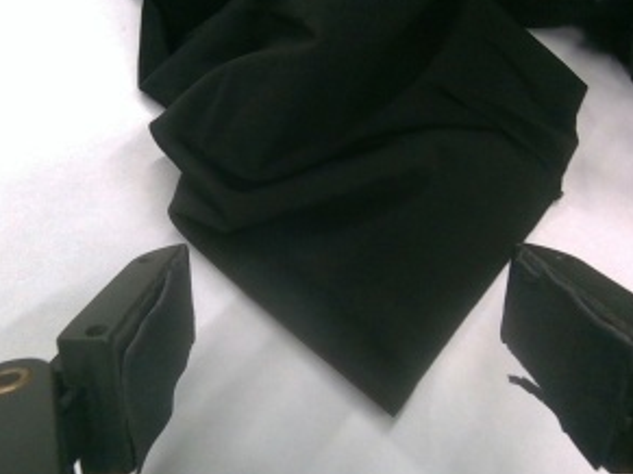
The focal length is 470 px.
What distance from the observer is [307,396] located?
12.1 centimetres

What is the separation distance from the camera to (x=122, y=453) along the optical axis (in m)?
0.06

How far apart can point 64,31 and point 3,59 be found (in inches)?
0.95

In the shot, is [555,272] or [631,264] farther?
[631,264]

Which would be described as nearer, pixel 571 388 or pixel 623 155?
pixel 571 388

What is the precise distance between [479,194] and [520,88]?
0.05 meters

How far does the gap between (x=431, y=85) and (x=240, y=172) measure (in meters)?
0.07

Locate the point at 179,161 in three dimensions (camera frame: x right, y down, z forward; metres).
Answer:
(-0.035, -0.019, 0.120)

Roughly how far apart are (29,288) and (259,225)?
2.45 inches

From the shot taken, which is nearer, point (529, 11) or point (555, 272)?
point (555, 272)

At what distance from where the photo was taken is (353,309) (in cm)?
11.1

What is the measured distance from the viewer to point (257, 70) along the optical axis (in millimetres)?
117

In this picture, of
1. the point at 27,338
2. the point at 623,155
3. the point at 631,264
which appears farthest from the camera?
the point at 623,155

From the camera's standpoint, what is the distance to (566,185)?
0.606ft

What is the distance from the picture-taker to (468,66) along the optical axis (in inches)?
6.50

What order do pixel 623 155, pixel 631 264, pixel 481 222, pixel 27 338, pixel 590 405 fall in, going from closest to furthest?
pixel 590 405, pixel 27 338, pixel 481 222, pixel 631 264, pixel 623 155

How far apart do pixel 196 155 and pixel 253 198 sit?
19mm

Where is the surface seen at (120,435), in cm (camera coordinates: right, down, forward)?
(-2.7, 2.7, 6.3)

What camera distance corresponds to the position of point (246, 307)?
0.12m

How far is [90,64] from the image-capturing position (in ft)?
0.54

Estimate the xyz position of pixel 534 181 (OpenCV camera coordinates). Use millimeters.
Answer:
(75, -19, 166)

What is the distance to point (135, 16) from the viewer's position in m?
0.18

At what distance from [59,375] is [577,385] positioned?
0.08 metres
